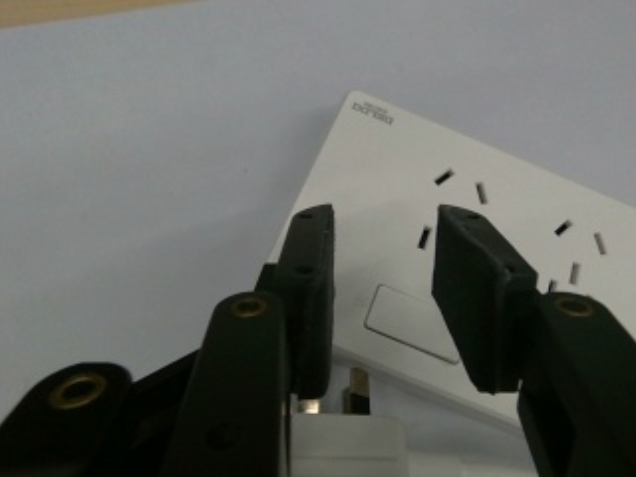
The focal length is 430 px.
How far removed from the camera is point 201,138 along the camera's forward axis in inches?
6.63

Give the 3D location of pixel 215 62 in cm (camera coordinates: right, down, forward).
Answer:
(-4.2, -7.2, 18.1)

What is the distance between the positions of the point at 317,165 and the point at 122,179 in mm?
72

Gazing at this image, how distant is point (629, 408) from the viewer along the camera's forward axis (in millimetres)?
49

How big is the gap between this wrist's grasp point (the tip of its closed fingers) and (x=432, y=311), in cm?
2.8

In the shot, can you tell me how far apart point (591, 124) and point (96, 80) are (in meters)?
0.208

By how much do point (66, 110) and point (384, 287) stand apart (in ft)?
0.444

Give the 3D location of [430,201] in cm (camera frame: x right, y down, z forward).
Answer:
(3.7, -1.2, 13.9)

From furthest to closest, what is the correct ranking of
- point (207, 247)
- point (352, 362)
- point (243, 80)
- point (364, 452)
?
1. point (243, 80)
2. point (207, 247)
3. point (352, 362)
4. point (364, 452)

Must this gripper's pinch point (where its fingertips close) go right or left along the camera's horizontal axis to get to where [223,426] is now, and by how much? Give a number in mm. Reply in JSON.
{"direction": "left", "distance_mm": 31}

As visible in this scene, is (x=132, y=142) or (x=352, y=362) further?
(x=132, y=142)

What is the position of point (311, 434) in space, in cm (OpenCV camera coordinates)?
(-0.2, 4.8, 10.5)

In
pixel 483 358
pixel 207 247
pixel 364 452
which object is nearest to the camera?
pixel 483 358

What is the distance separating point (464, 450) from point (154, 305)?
0.108 metres

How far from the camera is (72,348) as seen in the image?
14.0 cm

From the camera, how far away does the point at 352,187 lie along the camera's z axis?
0.139m

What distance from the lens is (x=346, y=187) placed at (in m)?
0.139

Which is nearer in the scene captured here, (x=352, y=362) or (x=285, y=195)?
(x=352, y=362)

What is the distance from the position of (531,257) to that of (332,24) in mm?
133

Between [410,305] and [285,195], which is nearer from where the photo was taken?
[410,305]

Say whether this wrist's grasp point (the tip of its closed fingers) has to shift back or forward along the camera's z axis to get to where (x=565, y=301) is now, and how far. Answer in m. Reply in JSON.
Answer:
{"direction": "back", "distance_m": 0.040}

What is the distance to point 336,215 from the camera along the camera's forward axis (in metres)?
0.136

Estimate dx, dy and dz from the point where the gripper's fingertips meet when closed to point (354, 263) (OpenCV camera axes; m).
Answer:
(-0.008, 0.005, 0.020)

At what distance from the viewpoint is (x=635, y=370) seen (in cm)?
5.5

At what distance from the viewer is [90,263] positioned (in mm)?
149

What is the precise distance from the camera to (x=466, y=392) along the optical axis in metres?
0.118

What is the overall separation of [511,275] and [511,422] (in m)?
0.065
